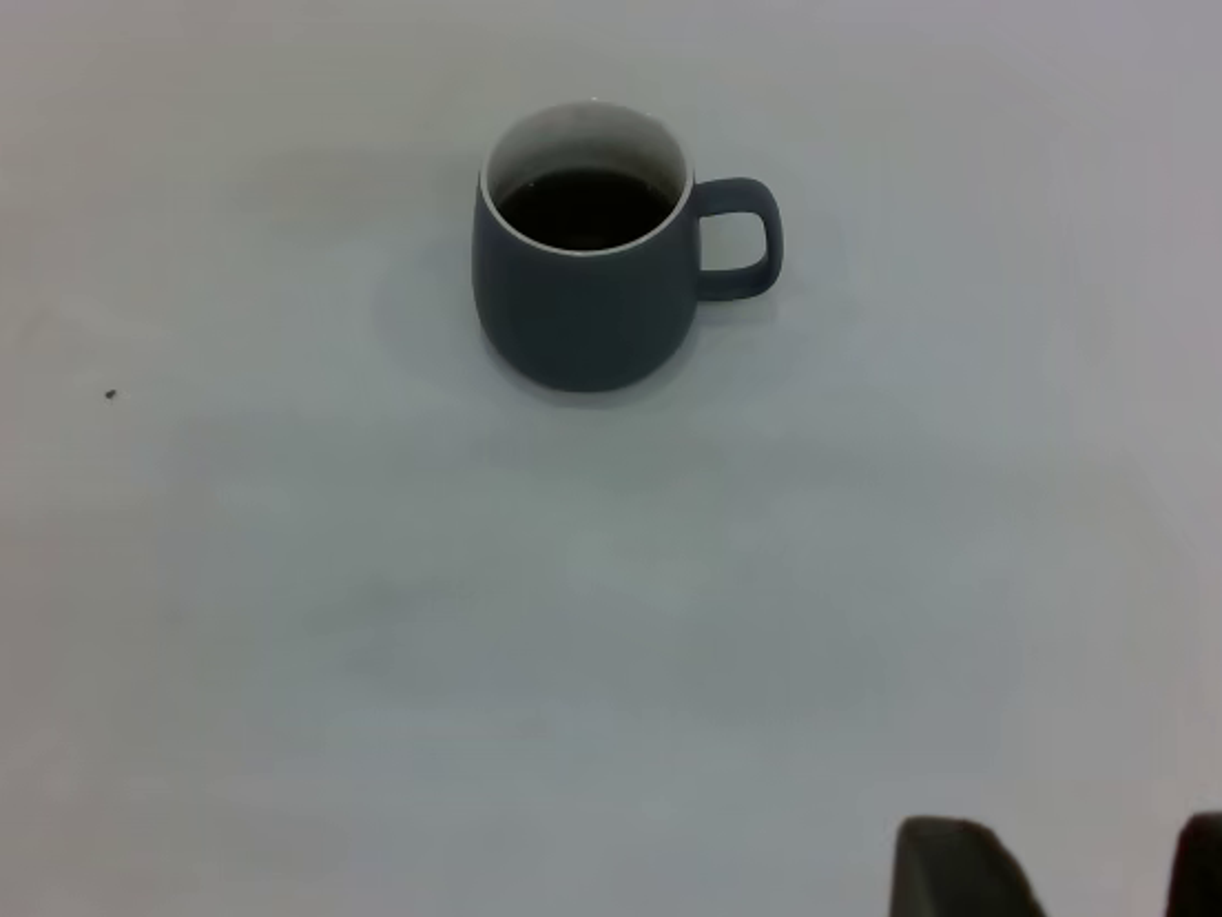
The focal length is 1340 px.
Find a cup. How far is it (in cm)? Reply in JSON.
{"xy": [589, 291], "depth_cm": 51.6}
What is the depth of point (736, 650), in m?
0.516
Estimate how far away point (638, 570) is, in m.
0.533
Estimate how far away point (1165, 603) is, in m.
0.528
